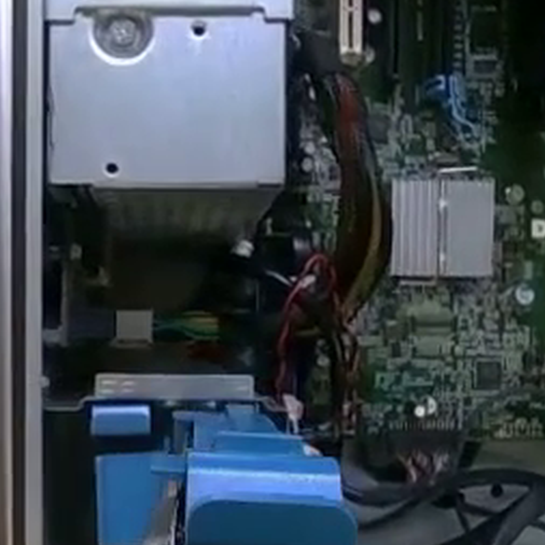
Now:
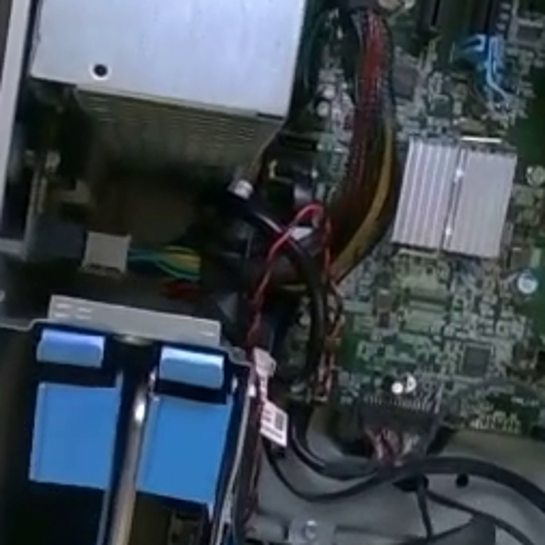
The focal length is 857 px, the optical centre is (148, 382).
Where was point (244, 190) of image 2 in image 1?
[246, 249]
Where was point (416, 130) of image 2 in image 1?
[396, 170]
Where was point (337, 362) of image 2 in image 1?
[359, 396]
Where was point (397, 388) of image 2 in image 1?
[419, 412]
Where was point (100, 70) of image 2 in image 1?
[111, 168]
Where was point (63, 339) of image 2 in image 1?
[112, 413]
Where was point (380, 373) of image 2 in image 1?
[400, 400]
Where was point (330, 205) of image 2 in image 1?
[331, 252]
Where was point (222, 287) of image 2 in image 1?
[240, 342]
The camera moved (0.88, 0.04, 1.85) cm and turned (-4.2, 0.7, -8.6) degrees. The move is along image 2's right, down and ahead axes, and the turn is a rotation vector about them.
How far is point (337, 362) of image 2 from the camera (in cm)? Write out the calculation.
Match in image 1: (359, 396)
Lens distortion: small
With the camera's turn undone = (359, 396) rotated by (4.2, -0.7, 8.6) degrees = (348, 364)
Shift in x = 348 - 337 = 11 px
Pixels from centre = 348 - 148 = 200 px
Depth = (focal length * move right - pixels from centre * move ahead) / shift = (857 * 0.88 - 200 * 1.85) / 11 = (754.16 - 370) / 11 = 384.16 / 11 = 34.9 cm
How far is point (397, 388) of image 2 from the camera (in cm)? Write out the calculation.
Match in image 1: (419, 412)
Lens distortion: small
With the camera's turn undone = (419, 412) rotated by (4.2, -0.7, 8.6) degrees = (404, 389)
Shift in x = 404 - 397 = 7 px, too small to triangulate
Depth by eye ≈ 35.0 cm
